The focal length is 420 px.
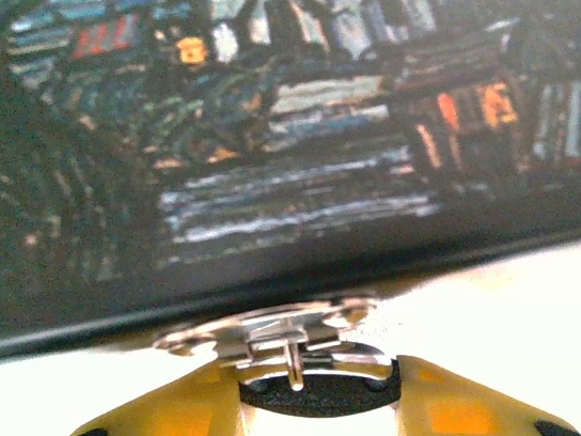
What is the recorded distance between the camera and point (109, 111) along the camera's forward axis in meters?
0.071

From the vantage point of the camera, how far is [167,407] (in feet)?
0.234

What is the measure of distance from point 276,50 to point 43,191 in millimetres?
44

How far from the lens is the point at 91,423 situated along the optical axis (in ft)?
0.218

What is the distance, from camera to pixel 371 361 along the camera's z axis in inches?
3.29

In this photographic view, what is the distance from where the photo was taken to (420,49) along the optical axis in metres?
0.068

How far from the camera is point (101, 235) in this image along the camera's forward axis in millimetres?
67

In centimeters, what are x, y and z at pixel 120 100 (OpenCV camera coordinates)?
(-2.8, -2.0, 7.1)

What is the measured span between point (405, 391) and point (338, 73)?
0.184ft

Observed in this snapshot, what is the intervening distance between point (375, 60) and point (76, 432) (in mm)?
75

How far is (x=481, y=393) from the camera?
0.228ft

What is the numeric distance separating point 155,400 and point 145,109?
0.163 ft

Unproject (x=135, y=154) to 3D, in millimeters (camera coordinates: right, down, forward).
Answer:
(-25, -10, 69)

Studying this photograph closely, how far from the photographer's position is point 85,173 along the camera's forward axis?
0.069m

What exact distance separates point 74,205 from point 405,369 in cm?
6.6

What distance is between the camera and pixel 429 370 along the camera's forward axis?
0.079 m

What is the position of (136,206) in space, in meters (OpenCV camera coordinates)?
(-0.024, -0.002, 0.067)
